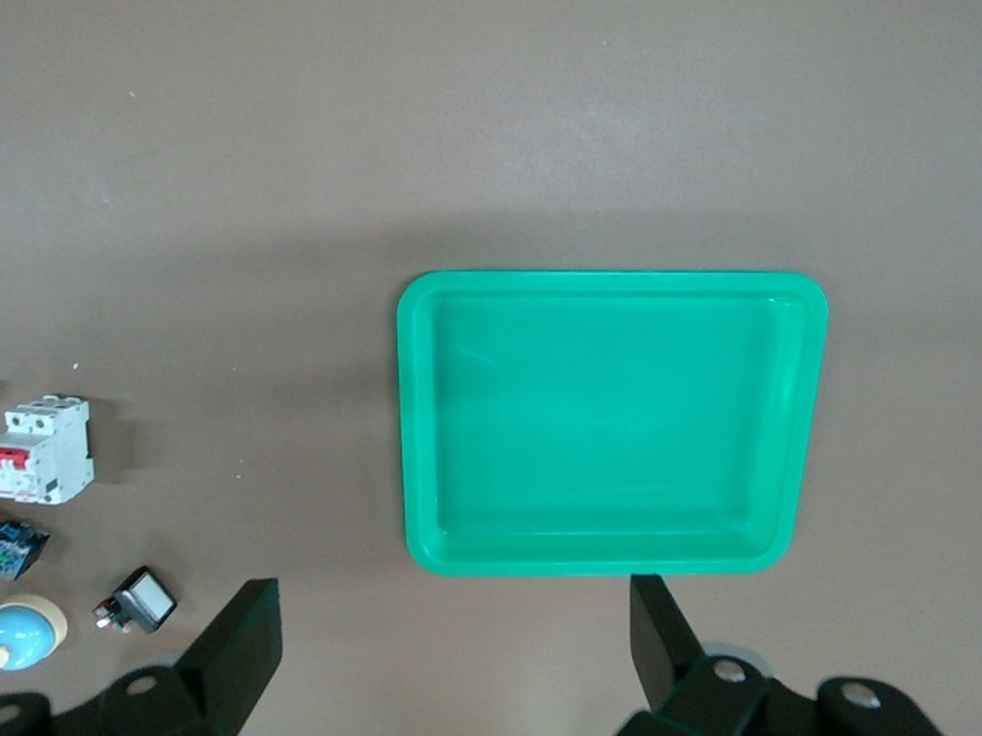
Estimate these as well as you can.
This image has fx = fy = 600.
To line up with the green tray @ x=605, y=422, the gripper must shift right.
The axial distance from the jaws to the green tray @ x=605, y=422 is 33.9 centimetres.
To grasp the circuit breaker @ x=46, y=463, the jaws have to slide left.
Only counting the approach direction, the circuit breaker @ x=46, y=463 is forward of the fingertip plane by 29.1 centimetres.
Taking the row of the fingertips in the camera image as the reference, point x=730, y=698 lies below it.
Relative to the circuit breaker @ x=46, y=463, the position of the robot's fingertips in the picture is lower.
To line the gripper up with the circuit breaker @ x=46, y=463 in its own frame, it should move 33.3 centimetres left and 4.6 centimetres down.
